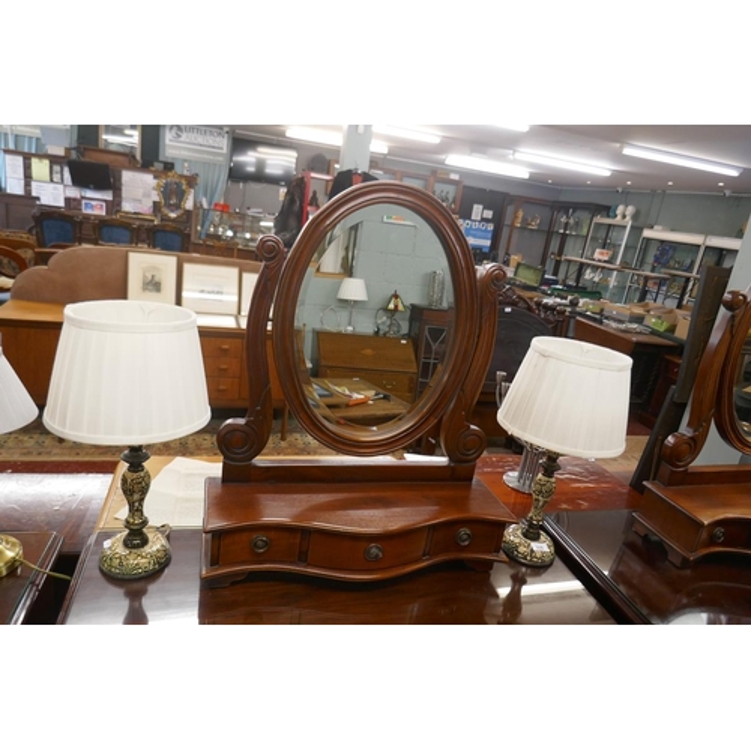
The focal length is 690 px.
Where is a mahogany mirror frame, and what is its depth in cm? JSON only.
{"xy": [455, 346], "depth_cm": 142.9}
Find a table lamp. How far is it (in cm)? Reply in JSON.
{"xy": [128, 403], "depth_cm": 110.6}
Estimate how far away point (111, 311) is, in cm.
123.2
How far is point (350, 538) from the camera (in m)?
1.279
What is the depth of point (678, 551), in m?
1.517
